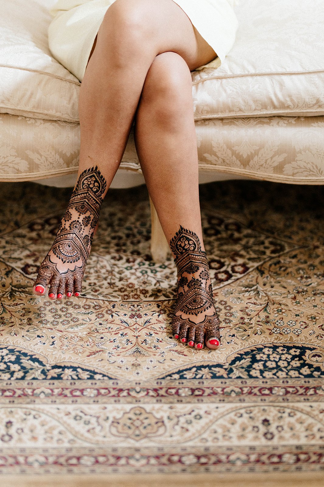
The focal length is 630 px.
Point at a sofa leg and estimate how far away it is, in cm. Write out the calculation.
Position in the image: (157, 238)
Opposite edges: (150, 197), (161, 262)
Size in the image = √((161 - 150)² + (262 - 197)²) = 66 px
Actual size ≈ 13.0 cm
Distance from the camera = focal length × actual size / size in the image = 630 × 13.0 / 66 = 124.1 cm
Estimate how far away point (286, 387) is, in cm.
97.3
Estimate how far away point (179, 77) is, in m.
1.05
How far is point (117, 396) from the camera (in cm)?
94.9
